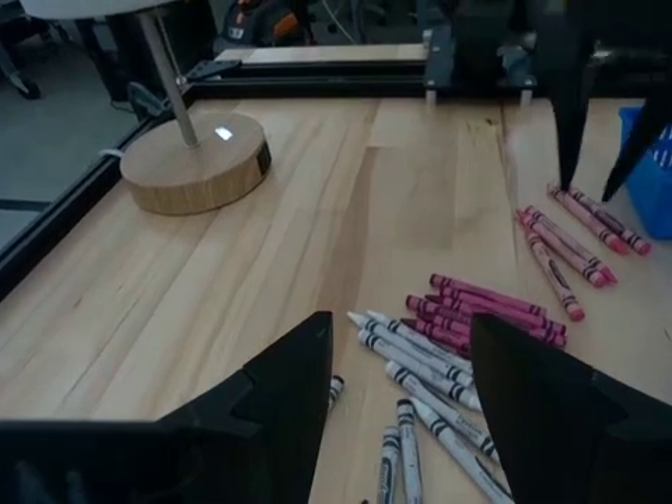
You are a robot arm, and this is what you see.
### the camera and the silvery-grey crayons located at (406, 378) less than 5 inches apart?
No

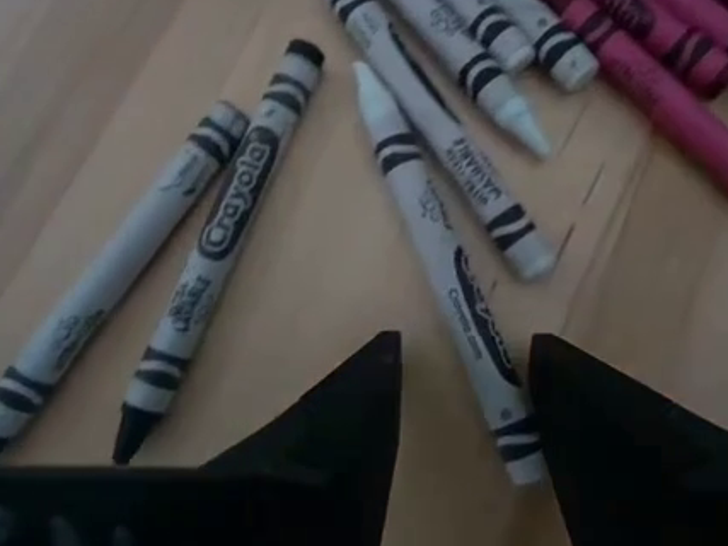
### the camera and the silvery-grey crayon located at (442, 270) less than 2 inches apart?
No

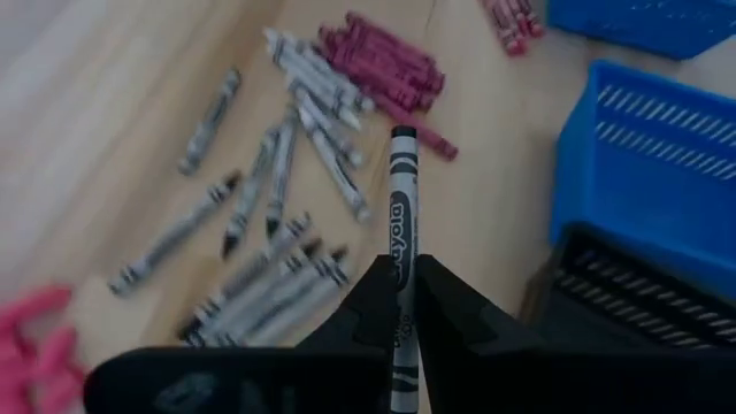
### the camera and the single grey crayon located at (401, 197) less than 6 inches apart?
Yes

